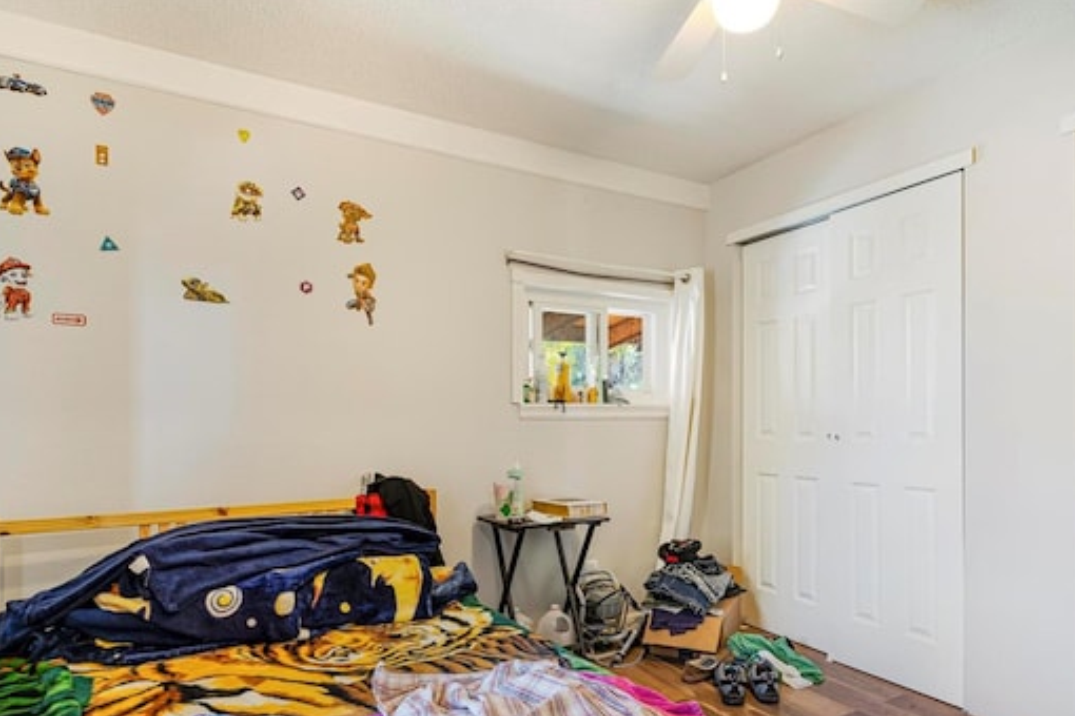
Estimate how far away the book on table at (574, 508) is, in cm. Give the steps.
Edges: (532, 508), (608, 508)
Real span ≈ 35.6 cm
Apparent span = 608 - 532 = 76 px
Focal length ≈ 670 px
Depth = focal length · real span / apparent span = 670 · 35.6 / 76 = 313.8 cm
